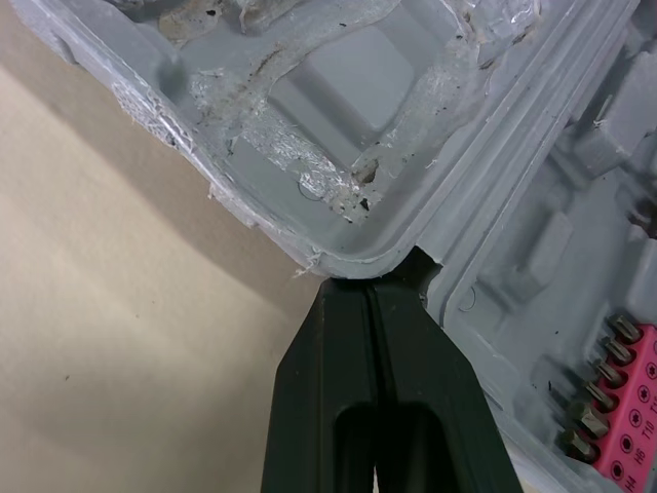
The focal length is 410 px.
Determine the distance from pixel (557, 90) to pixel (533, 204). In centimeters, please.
3.5 cm
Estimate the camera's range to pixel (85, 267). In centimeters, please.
Around 8.9 cm.
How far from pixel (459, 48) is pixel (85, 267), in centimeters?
I get 12.3 cm.
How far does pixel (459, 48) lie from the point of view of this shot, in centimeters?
Maybe 12.7 cm.
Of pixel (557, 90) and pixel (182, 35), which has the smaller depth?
The closer one is pixel (182, 35).
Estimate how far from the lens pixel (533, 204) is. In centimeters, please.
12.0 cm, roughly.
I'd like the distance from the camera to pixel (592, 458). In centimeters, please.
About 10.6 cm from the camera.
